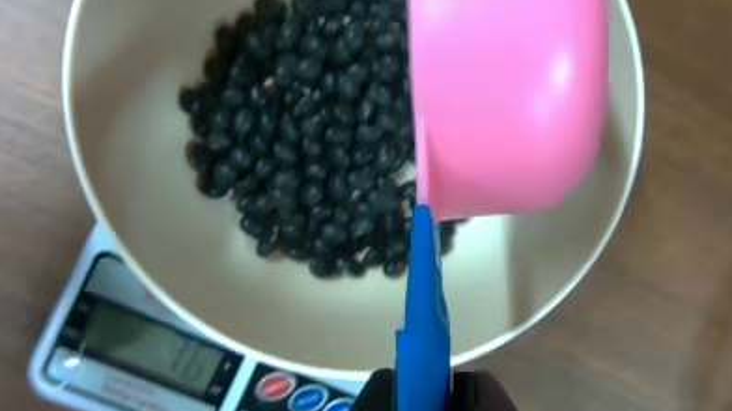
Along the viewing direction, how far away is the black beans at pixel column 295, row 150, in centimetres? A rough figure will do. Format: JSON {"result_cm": 22}
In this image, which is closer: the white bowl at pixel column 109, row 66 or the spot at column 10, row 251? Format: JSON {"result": "white bowl at pixel column 109, row 66"}
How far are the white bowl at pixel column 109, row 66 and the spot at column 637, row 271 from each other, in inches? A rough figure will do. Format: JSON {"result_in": 10}
